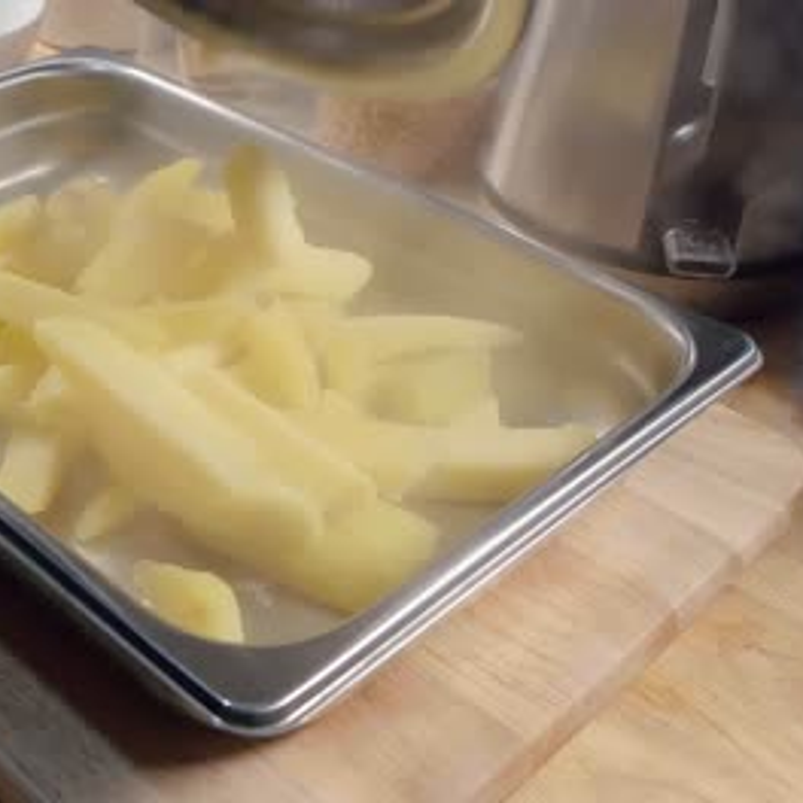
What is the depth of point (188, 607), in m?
0.535
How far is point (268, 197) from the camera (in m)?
0.685
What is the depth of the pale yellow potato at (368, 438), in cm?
60.4
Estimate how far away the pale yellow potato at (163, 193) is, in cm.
72.5
